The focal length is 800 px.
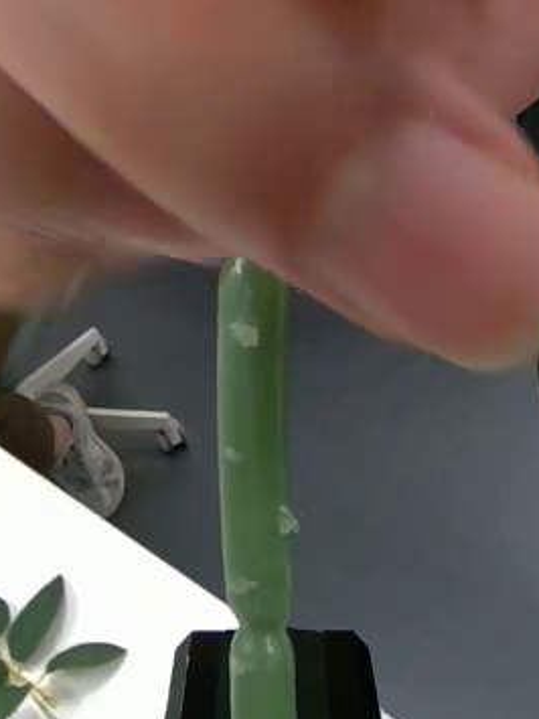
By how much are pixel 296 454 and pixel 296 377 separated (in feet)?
0.734

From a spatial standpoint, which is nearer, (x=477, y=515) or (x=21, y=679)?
(x=21, y=679)

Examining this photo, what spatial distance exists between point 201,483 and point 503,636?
63.4 centimetres

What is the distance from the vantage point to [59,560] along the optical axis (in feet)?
1.801

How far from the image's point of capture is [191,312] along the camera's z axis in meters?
2.078

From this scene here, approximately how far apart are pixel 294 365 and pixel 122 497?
48.3 cm

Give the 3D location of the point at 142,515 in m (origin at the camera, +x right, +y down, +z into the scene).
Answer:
(-0.248, 0.300, 1.601)

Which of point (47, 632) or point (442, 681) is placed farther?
point (442, 681)

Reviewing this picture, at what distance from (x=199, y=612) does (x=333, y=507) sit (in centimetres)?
104.0

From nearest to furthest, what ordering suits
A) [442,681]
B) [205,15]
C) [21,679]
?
[205,15] < [21,679] < [442,681]

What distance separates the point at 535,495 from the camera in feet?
4.738

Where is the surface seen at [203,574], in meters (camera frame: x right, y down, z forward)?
(-0.118, 0.377, 1.469)

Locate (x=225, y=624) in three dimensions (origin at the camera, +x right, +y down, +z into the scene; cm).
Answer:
(-2.6, 15.4, 48.9)

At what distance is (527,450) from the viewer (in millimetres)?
1518

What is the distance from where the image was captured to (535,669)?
1.228m

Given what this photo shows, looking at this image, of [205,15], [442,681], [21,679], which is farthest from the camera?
[442,681]

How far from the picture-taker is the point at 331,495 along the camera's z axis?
153.9cm

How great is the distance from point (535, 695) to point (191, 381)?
3.189 feet

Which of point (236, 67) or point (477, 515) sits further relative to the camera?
point (477, 515)

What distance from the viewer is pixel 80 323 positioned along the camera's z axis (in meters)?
2.157

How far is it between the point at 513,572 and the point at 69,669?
1018mm

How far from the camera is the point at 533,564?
1347mm

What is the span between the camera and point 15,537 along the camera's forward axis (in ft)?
1.880
